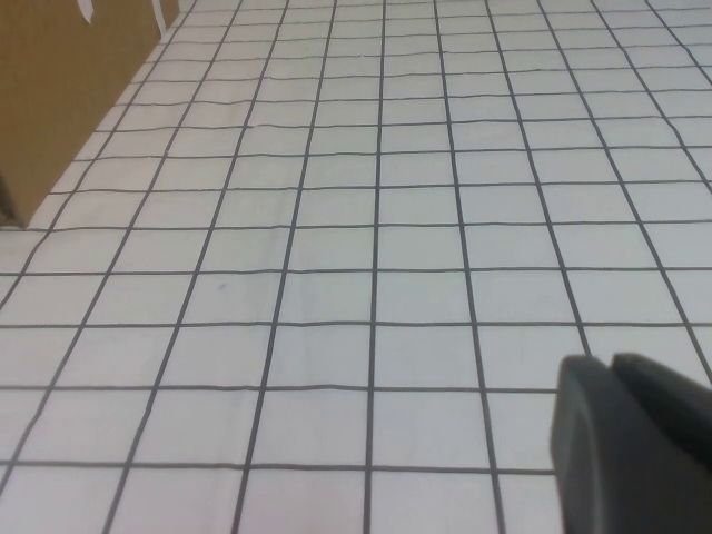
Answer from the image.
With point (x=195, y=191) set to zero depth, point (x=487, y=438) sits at -14.1 centimeters.
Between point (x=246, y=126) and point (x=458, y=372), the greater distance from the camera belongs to point (x=246, y=126).
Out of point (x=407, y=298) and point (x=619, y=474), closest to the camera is point (x=619, y=474).
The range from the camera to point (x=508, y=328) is 28.0 centimeters.
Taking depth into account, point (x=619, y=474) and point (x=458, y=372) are 19.1 centimeters apart.
